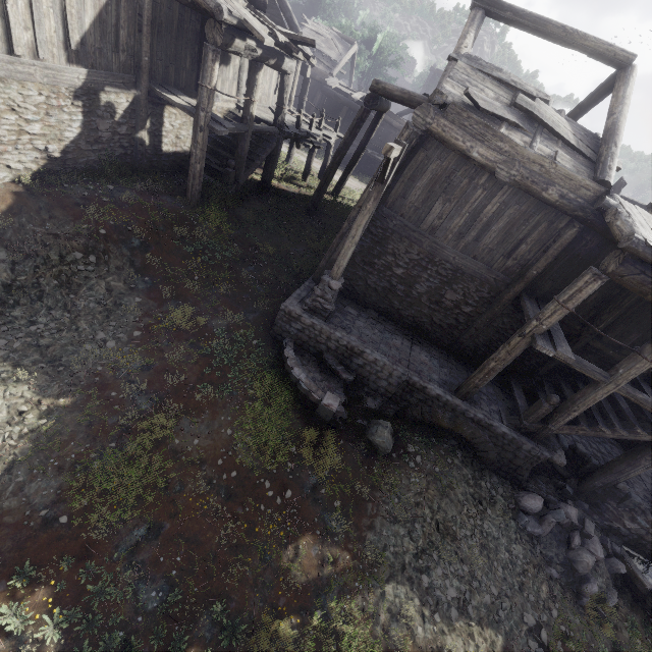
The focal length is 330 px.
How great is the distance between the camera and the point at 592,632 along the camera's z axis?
758cm

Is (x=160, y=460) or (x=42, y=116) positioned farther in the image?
(x=42, y=116)

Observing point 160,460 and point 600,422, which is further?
point 600,422

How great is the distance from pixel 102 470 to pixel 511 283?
11.0 m

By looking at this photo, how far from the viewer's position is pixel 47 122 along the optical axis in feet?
26.0

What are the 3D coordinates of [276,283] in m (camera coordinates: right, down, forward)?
(-1.72, -1.47, 11.32)

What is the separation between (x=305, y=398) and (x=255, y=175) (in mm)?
12011

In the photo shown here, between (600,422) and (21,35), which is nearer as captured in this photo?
(21,35)

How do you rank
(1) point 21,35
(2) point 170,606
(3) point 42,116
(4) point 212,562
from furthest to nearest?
(3) point 42,116, (1) point 21,35, (4) point 212,562, (2) point 170,606

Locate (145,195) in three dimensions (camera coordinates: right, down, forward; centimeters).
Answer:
(-555, -402, 1000)

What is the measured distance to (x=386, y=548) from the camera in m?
7.17

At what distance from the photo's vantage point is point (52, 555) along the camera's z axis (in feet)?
17.0

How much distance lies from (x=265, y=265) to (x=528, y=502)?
1081 centimetres

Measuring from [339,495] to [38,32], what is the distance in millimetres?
12069

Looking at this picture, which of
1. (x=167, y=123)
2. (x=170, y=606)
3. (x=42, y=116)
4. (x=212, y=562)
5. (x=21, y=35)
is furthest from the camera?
(x=167, y=123)

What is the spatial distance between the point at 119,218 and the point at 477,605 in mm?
12958

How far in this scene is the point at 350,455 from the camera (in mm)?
8234

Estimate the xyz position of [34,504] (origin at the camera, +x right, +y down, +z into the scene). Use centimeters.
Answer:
(-492, 301, 550)

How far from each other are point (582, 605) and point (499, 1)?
55.1ft

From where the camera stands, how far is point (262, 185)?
573 inches

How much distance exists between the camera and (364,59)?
35.2 meters

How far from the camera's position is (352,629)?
607 centimetres

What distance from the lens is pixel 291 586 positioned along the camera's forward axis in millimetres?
6137
